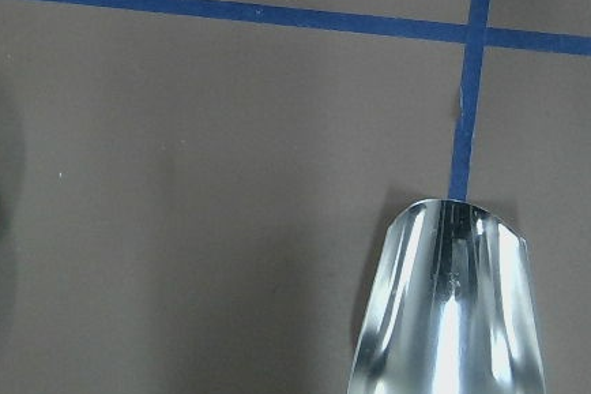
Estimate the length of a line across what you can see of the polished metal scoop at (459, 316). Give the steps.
Actual size ~ 8.7 cm
Endpoints: (364, 316), (534, 316)
Apparent size = 534 - 364 = 170 px
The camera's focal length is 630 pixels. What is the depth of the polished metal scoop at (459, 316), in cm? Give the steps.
Distance = focal length * actual size / apparent size = 630 * 8.7 / 170 = 32.2 cm
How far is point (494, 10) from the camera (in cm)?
33.7
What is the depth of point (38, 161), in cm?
35.4
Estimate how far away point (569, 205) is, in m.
0.335
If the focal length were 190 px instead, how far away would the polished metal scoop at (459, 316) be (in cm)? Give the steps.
Distance = focal length * actual size / apparent size = 190 * 8.7 / 170 = 9.7 cm
